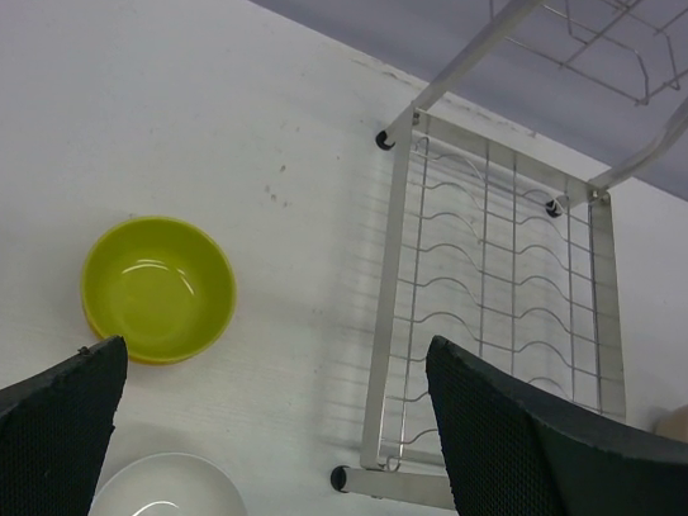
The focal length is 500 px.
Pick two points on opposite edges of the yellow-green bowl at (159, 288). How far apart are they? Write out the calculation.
Real span ≈ 11.3 cm
Opposite edges: (81, 290), (235, 290)
Span in pixels = 235 - 81 = 154 px
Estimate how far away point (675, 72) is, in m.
0.581
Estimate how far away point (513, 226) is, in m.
0.615
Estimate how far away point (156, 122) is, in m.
0.489
